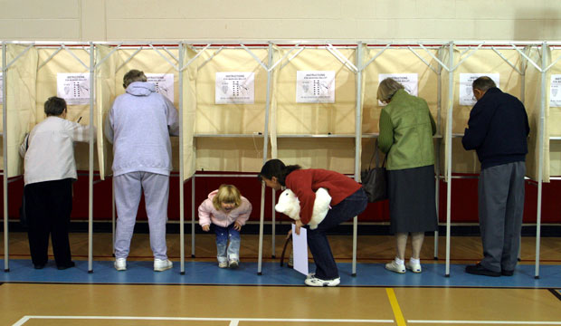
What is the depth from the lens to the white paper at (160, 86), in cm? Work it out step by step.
Edge pixels: (171, 73), (171, 102)
True size across the line of sight ≈ 24.0 cm
Apparent size = 102 - 73 = 29 px
Focal length ≈ 590 px
Depth = focal length * true size / apparent size = 590 * 24.0 / 29 = 488.3 cm
